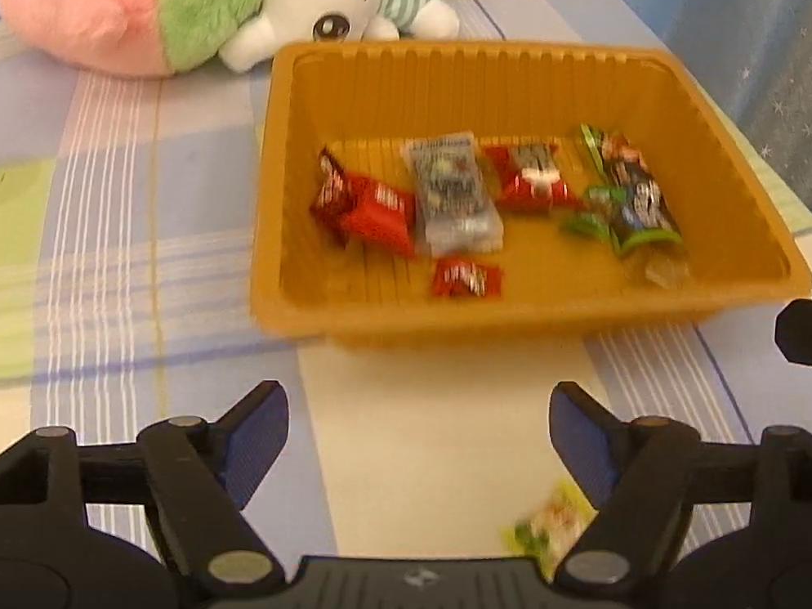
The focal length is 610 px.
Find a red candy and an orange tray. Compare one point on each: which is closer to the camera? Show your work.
Red candy: pixel (460, 278), depth ≈ 31.6 cm
Orange tray: pixel (355, 101), depth ≈ 38.6 cm
Compare the depths: 31.6 < 38.6
Closer to the camera: red candy
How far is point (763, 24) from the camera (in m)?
0.742
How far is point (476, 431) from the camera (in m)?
0.284
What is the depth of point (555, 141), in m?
0.421
